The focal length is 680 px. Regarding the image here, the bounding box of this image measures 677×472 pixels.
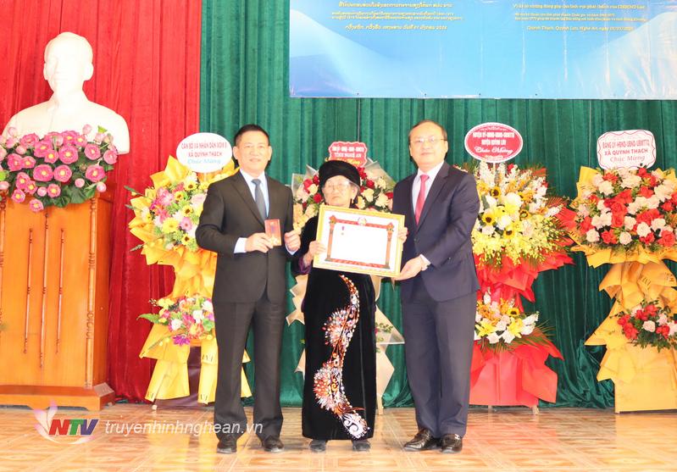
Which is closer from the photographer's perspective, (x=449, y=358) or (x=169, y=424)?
(x=449, y=358)

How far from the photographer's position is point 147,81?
16.8 ft

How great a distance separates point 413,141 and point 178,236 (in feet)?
5.61

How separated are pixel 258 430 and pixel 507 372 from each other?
2.01 meters

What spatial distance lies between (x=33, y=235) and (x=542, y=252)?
3371mm

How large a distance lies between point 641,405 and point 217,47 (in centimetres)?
395

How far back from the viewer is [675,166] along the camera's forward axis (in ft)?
17.0

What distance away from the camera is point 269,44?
5.19 m

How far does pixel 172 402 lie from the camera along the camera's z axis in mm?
4520

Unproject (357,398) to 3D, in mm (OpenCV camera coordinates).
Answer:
(92, 769, 3215)

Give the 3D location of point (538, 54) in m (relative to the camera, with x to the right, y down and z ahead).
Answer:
(1.50, -1.36, 5.12)

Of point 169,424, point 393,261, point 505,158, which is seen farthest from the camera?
point 505,158

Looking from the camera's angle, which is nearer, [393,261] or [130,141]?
[393,261]

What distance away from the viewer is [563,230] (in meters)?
4.60

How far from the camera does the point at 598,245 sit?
450 cm

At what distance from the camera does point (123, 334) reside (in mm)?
5008

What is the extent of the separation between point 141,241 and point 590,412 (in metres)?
3.45

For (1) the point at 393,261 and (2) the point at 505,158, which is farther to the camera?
(2) the point at 505,158

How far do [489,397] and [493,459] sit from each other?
1.45 m

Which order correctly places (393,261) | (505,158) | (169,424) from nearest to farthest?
1. (393,261)
2. (169,424)
3. (505,158)

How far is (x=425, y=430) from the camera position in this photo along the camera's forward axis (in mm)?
3354

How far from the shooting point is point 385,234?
3203 millimetres

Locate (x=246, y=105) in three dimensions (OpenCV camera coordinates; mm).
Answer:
(-700, -989, 5160)
